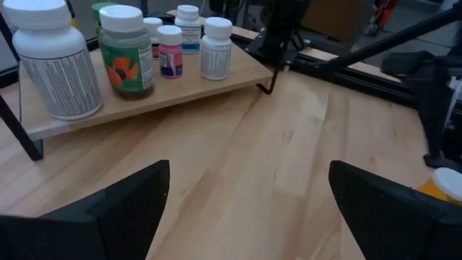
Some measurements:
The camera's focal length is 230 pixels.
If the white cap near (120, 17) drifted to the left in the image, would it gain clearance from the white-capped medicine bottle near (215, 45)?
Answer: Yes.
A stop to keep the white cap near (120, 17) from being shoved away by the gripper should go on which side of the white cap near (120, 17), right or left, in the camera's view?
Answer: Left.
